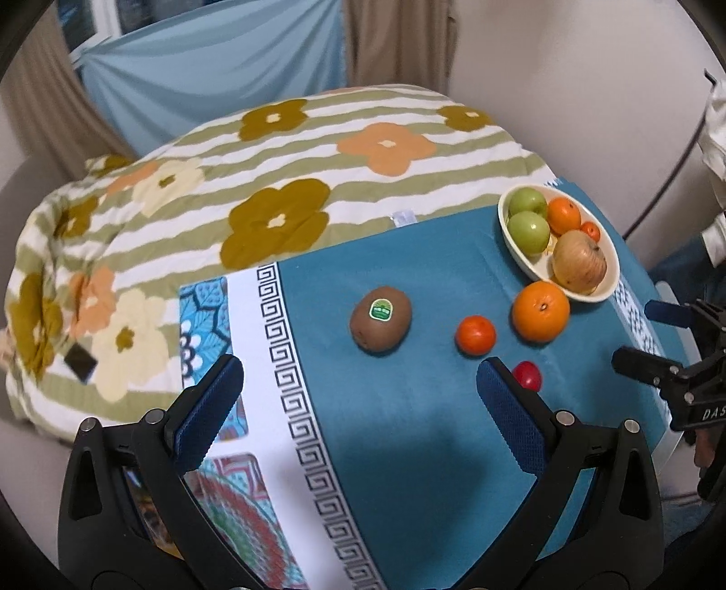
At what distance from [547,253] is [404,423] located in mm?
274

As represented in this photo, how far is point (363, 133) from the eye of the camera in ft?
2.617

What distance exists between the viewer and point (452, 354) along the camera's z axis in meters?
0.247

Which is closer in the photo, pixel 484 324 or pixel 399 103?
pixel 484 324

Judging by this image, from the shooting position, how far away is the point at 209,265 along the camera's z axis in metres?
0.554

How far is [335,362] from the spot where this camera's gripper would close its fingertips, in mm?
125

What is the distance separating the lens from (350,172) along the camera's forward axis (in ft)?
2.258

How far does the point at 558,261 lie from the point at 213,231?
685 mm

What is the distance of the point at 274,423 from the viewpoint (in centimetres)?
21.3

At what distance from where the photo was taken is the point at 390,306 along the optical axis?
237mm

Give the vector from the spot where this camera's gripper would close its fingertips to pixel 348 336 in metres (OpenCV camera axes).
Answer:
(-0.011, 0.021, 0.130)

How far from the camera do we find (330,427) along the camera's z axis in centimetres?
21.2

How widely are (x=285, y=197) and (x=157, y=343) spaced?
443 millimetres

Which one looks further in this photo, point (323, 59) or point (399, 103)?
point (323, 59)

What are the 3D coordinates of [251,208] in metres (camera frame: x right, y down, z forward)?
(-0.269, -0.169, 0.634)

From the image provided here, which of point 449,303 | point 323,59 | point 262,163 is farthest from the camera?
point 323,59

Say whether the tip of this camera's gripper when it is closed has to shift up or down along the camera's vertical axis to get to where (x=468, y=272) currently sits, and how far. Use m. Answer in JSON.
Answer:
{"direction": "up", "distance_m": 0.041}

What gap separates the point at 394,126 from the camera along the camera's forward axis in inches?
32.35

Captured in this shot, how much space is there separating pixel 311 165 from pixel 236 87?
85.2 cm

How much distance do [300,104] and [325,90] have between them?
0.472 meters

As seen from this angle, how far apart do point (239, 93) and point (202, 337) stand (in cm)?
133.7

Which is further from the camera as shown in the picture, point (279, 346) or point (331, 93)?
point (331, 93)

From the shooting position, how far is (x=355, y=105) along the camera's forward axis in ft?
2.953

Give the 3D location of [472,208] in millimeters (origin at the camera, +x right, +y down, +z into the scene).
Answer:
(264, -165, 611)

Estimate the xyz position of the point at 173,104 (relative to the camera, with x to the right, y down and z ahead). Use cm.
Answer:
(-91.2, -84.2, 92.8)

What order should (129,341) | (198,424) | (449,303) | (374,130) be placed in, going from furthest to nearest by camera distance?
1. (374,130)
2. (129,341)
3. (449,303)
4. (198,424)

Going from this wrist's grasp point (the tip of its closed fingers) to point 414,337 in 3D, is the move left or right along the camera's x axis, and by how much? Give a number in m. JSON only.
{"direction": "right", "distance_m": 0.051}
